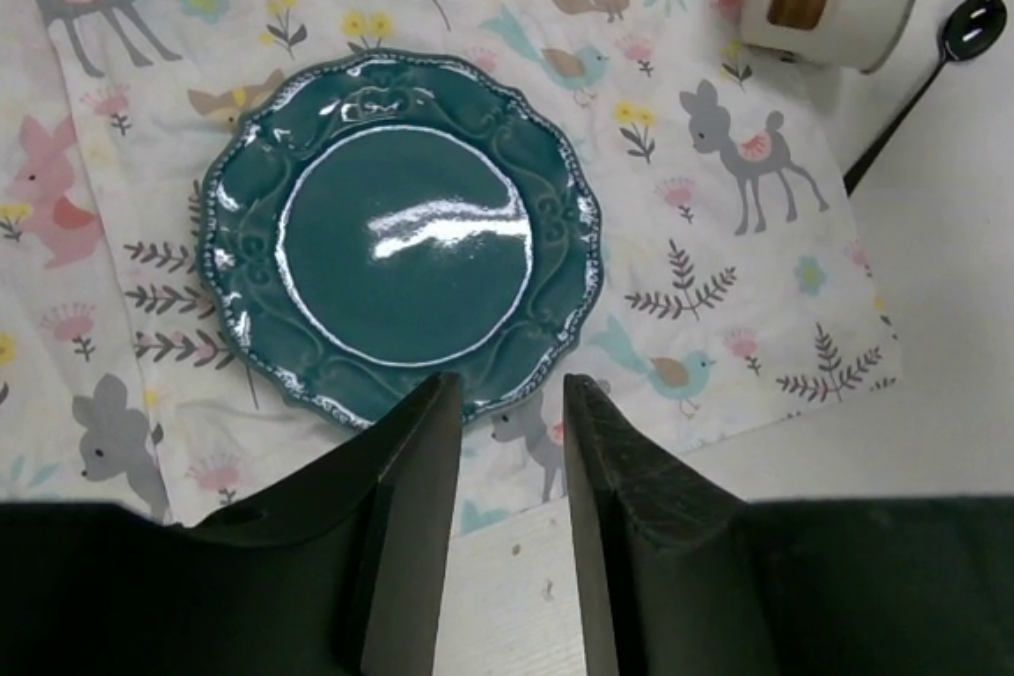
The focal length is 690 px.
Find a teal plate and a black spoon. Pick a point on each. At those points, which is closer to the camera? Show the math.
Teal plate: pixel (402, 220), depth ≈ 37.0 cm
Black spoon: pixel (974, 27), depth ≈ 48.9 cm
Compare the depths: 37.0 < 48.9
Closer to the camera: teal plate
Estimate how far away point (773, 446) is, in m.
0.41
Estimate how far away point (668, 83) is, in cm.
43.3
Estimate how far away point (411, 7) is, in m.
0.40
